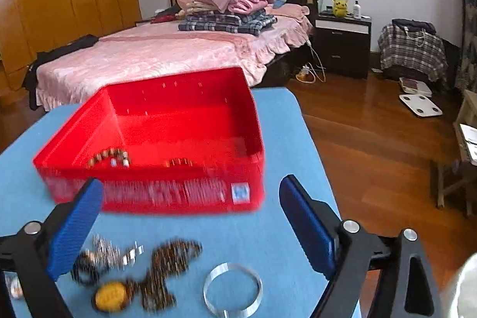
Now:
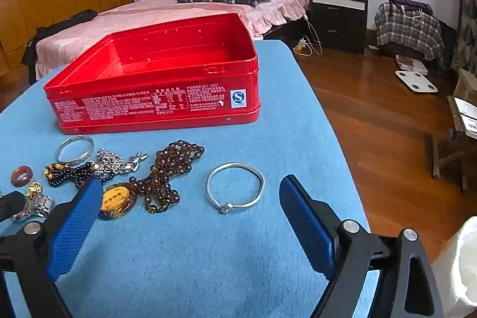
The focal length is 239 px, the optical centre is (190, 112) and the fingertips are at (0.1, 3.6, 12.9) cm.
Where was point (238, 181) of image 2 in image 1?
[236, 285]
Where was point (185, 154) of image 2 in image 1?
[182, 253]
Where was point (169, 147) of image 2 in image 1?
[166, 244]
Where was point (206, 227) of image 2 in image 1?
out of view
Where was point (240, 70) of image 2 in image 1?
[243, 169]
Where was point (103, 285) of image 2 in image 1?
out of view
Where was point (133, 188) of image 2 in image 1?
[130, 288]
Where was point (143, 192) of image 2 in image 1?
[140, 290]
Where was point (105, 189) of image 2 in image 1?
[101, 283]
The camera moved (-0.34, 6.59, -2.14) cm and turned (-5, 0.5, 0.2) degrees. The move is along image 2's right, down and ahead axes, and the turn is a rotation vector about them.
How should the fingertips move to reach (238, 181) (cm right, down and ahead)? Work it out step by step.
Match in image 1: (236, 285)
Lens distortion: too large to triangulate
Depth by eye ≈ 18.0 cm
Right of the camera ≈ 3.8 cm
Down from the camera ≈ 5.4 cm
Offset = (right, down, depth) - fingertips = (3.8, 5.4, 18.0) - (0.1, 3.6, 12.9) = (3.7, 1.8, 5.1) cm
Between the fingers? no
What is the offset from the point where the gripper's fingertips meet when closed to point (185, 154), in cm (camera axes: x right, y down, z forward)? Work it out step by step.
Match in image 1: (182, 253)
Lens distortion: too large to triangulate
Depth by eye ≈ 20.4 cm
Right of the camera = (x - centre x) · depth / focal length = (185 - 190) · 20.4 / 239 = -0.4 cm
Down from the camera = (y - centre y) · depth / focal length = (154 - 112) · 20.4 / 239 = 3.6 cm
Offset = (right, down, depth) - fingertips = (-0.4, 3.6, 20.4) - (0.1, 3.6, 12.9) = (-0.5, 0.0, 7.5) cm
Between the fingers? no
